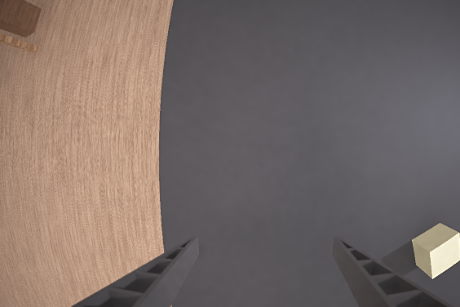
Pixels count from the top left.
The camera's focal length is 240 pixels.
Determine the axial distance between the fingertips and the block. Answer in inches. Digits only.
1.5

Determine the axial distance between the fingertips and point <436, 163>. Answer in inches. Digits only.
2.8

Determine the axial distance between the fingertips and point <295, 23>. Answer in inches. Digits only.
2.8

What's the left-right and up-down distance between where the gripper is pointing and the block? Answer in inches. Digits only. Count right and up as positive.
(6.6, -1.2)

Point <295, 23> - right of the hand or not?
Yes

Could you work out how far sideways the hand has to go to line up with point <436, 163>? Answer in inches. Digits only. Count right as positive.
7.1

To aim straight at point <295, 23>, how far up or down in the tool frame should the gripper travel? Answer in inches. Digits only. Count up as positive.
7.1

